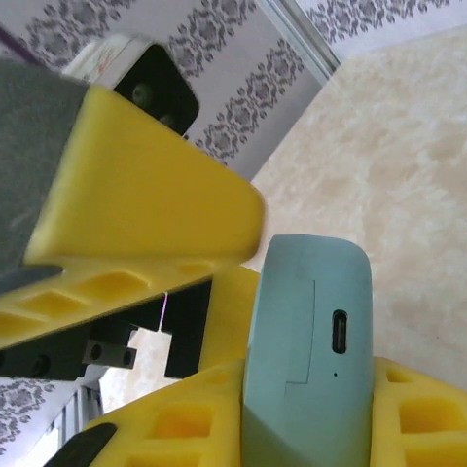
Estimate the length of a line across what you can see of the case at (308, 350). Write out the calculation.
True size ≈ 2.5 cm
Edges: (248, 350), (372, 350)
Size in pixels = 372 − 248 = 124 px
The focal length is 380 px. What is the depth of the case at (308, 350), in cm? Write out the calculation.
Distance = focal length × true size ÷ size in pixels = 380 × 2.5 ÷ 124 = 7.7 cm
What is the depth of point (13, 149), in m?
0.055
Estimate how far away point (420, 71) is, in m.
0.501
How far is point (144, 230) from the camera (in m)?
0.064
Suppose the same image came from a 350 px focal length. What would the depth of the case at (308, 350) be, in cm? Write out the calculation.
Distance = focal length × true size ÷ size in pixels = 350 × 2.5 ÷ 124 = 7.1 cm
